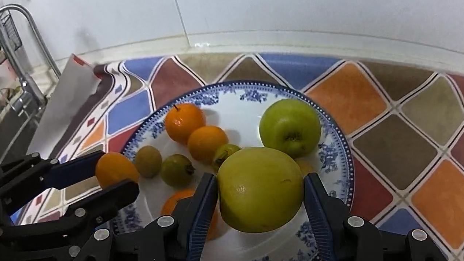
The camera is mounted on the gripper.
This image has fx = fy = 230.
If a lamp at the camera lit two equally pale objects, which would get more light, the green apple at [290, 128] or the yellow-green fruit at [260, 180]? -> the yellow-green fruit
If a sensor reports each object's distance from the lens in meters, which reading would be higher, the yellow-green fruit at [260, 180] or the green apple? -> the green apple
